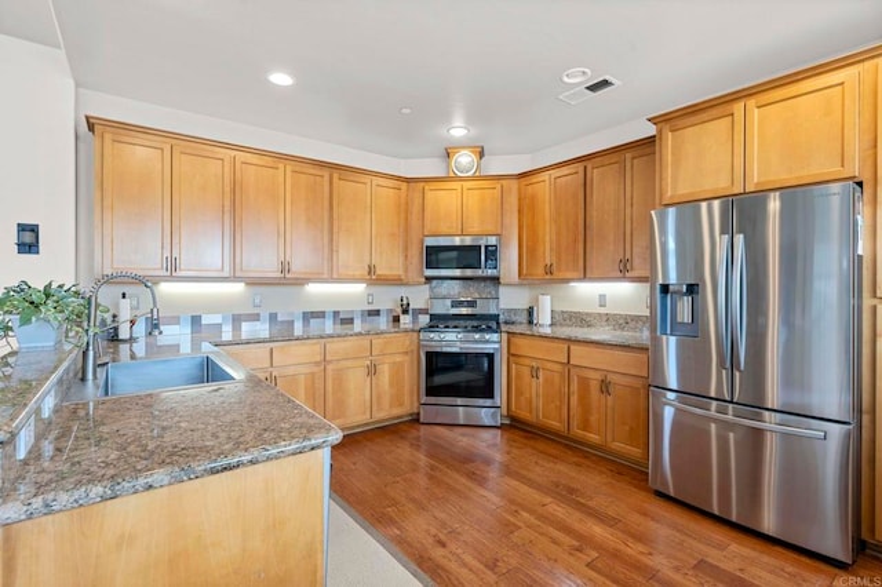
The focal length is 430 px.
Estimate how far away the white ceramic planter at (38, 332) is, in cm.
165.4
